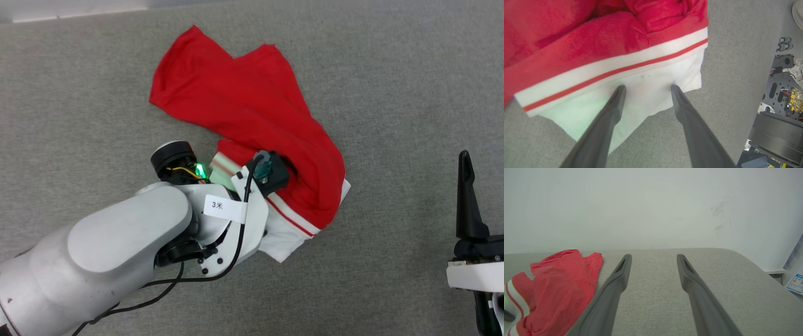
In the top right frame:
Q: the depth at the surface at (562, 132)?
A: about 11.7 cm
Q: Distance between the surface at (768, 45) and the surface at (643, 142) please
A: about 21.4 cm
Q: From this vantage point, how far off is the surface at (755, 48)?
A: about 15.1 cm
Q: What's the range from the camera to the surface at (560, 62)?
A: about 8.5 cm
Q: The surface at (768, 45) or the surface at (643, 142): which one is nearer the camera?
A: the surface at (643, 142)
